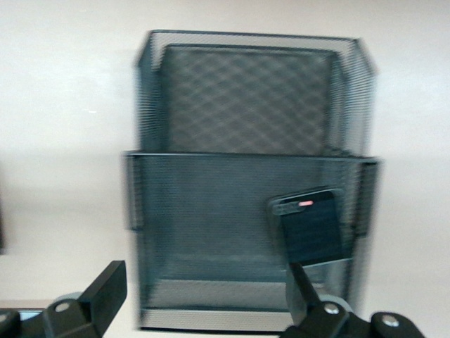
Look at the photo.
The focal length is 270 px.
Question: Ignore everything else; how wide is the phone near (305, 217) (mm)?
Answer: 69 millimetres

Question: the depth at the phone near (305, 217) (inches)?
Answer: 11.4 inches

